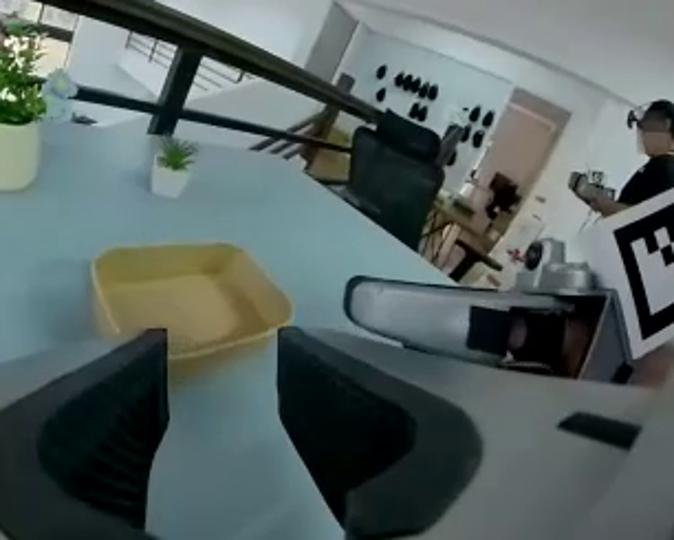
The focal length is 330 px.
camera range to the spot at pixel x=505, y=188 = 566.2 cm
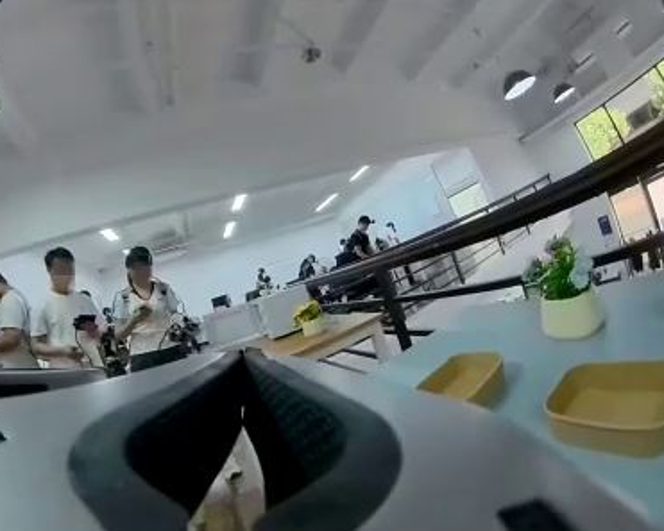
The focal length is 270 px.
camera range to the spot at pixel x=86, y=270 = 358.7 cm
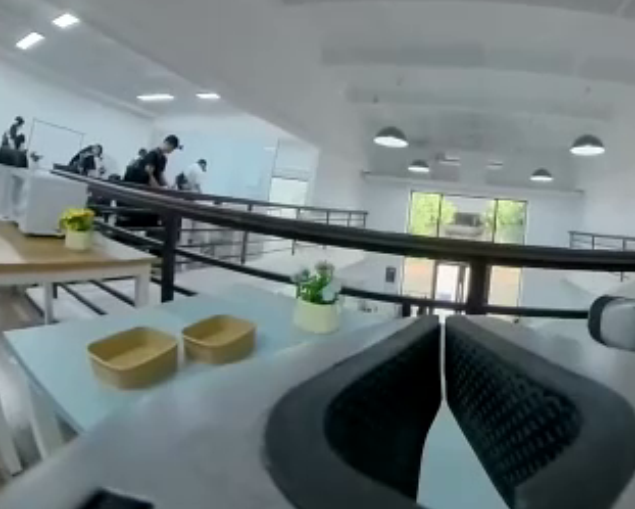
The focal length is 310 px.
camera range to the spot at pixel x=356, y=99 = 514.9 cm
